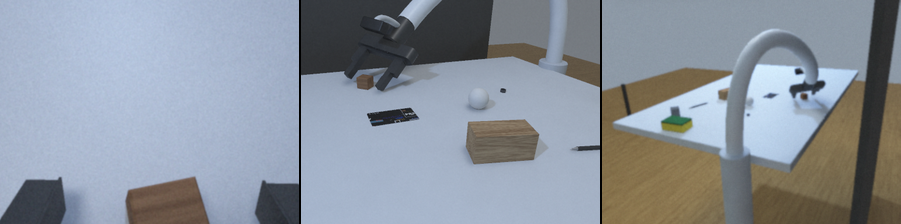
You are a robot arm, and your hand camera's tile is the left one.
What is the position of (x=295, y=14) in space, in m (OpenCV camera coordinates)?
(0.113, -0.075, 0.200)

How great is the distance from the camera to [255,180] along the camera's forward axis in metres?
0.134

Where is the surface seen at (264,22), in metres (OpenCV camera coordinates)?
(0.085, -0.066, 0.191)

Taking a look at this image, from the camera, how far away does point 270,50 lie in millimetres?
179

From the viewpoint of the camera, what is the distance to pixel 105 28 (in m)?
0.169

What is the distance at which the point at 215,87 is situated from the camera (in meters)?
0.158

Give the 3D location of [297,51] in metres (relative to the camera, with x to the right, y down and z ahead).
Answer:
(0.103, -0.043, 0.182)

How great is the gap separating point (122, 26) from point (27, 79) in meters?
0.071

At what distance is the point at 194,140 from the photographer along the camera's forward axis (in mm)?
140

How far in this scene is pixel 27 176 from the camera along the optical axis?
0.395ft

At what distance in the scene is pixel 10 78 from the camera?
14.3cm

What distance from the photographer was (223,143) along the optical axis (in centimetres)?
14.1

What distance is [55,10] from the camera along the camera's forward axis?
0.562ft
